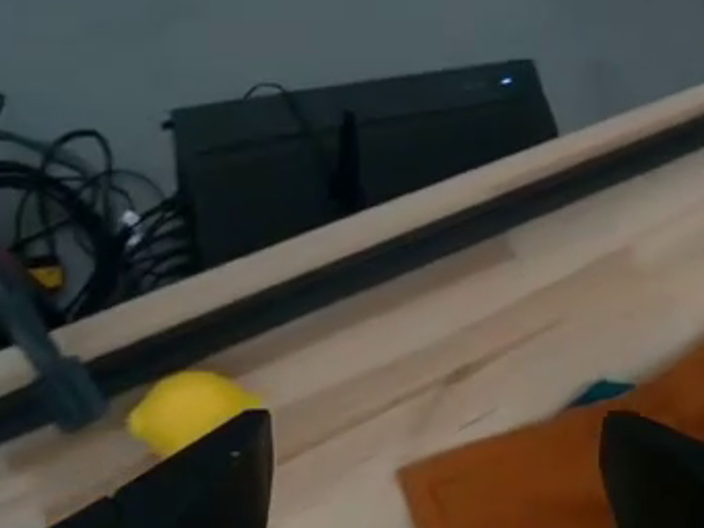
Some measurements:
end effector to the yellow lemon near column 193, row 407 axial: 18.1cm
the yellow lemon near column 193, row 407 lateral offset: left: 9.7cm
